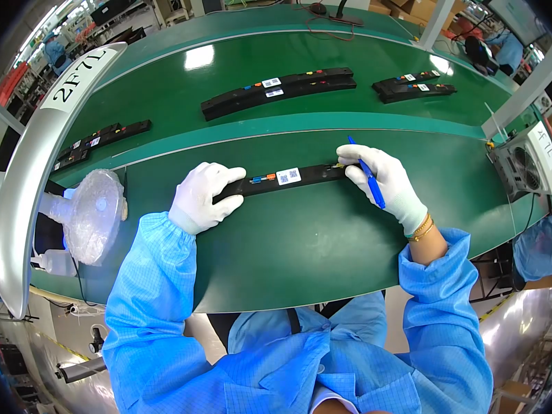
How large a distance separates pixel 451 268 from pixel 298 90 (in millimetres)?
437

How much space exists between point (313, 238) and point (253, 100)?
29.4 cm

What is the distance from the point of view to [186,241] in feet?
0.93

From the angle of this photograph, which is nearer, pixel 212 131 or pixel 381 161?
pixel 381 161

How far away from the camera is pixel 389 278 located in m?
0.30

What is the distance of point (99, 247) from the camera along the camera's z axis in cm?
30.2

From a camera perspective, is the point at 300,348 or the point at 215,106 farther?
the point at 215,106

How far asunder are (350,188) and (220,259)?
24.1cm

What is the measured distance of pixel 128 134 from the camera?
1.304ft

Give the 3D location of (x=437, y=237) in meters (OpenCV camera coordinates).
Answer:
(0.245, 0.045, 0.251)

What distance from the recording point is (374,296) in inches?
19.85

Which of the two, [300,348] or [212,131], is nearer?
[300,348]

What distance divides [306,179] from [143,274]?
0.969ft

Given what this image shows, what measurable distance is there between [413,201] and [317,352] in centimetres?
24.7

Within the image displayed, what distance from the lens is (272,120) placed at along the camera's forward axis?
1.224 feet

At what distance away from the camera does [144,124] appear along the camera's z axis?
0.40m

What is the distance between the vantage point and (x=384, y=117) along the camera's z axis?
0.37 metres

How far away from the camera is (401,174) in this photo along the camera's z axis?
0.27 m

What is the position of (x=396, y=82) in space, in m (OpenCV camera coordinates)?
(0.303, -0.323, 0.407)

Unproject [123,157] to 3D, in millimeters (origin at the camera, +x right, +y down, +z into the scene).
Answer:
(-348, -116, 381)

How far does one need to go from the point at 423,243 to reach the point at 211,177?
0.33 m
